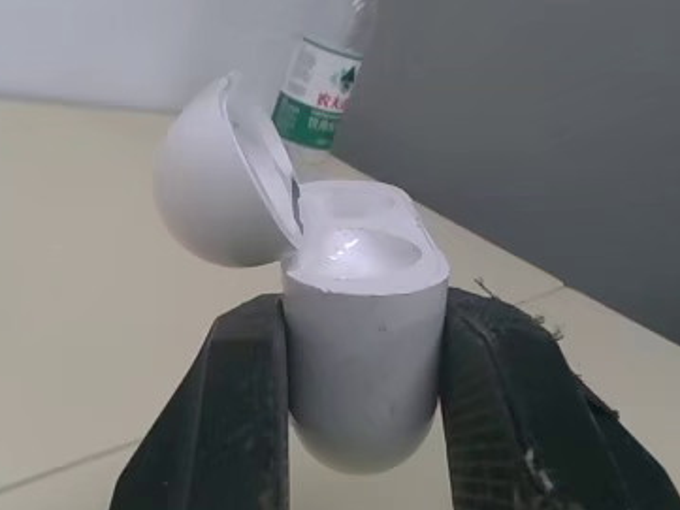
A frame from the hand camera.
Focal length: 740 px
In this image, the depth of the spot at pixel (187, 145) is roughly 0.085 meters.
The distance from the camera to the spot at pixel (262, 207) is 0.085 meters.
As far as I can tell, the spot at pixel (579, 388) is 0.073 meters from the camera.
The spot at pixel (579, 388) and the spot at pixel (213, 202) are 0.044 meters apart.
